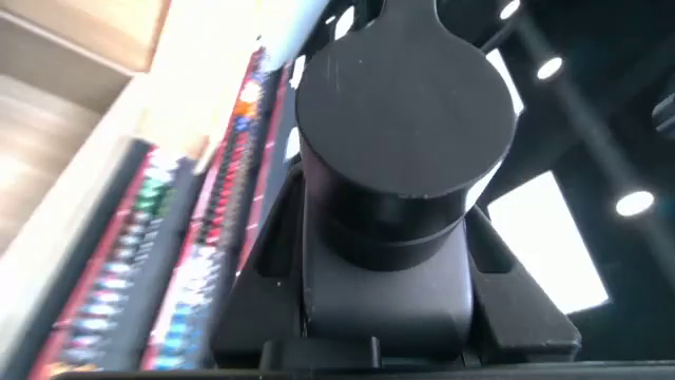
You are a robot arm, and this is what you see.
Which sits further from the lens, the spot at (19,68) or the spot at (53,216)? spot at (19,68)
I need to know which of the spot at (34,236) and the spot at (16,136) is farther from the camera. spot at (16,136)
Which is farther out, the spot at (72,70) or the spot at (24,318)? spot at (72,70)
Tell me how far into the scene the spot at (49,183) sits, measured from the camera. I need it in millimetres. 641
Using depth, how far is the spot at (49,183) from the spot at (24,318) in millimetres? 258
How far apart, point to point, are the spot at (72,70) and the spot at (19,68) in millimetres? 96
